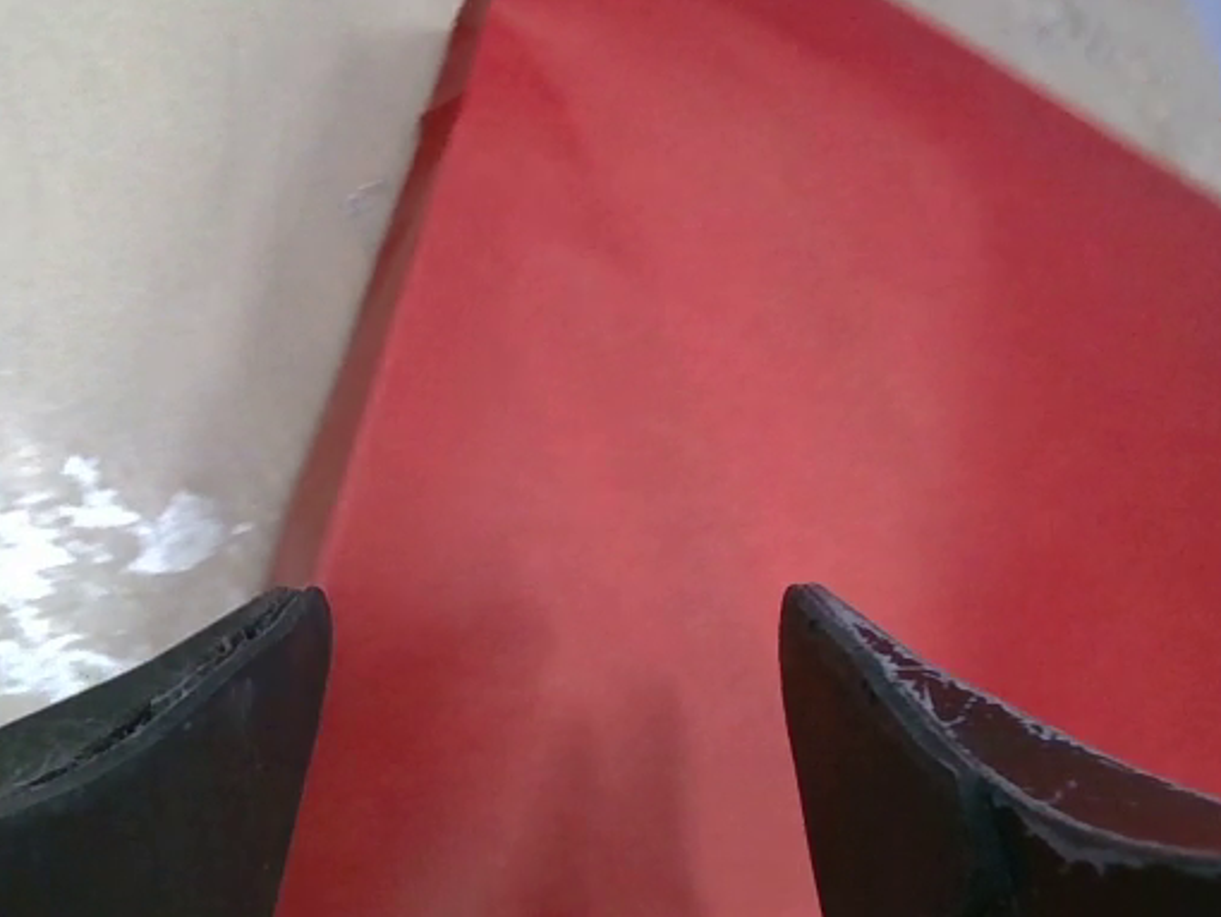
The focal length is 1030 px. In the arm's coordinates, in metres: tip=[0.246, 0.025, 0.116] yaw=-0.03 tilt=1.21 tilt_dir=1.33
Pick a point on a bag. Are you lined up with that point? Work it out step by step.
Bag: at (808, 326)
Going straight down, the gripper lands at: (480, 627)
Error right in the image ≈ 0.072 m
Error up in the image ≈ 0.069 m
Image right, in the arm's axes = (cos(yaw), sin(yaw)) = (cos(-0.03), sin(-0.03)) = (1.000, -0.030)
Image up, in the arm's axes = (-sin(yaw), cos(yaw)) = (0.030, 1.000)
Move = error right × image right + error up × image up = 0.072 × (1.000, -0.030) + 0.069 × (0.030, 1.000) = (0.074, 0.067) m
Goal = tip + move = (0.246, 0.025) + (0.074, 0.067) = (0.320, 0.092) m
Distance to move = √(0.074² + 0.067²) = 0.100 m
Lined up (within 0.02 m)? 0.100 ≥ 0.02, so no
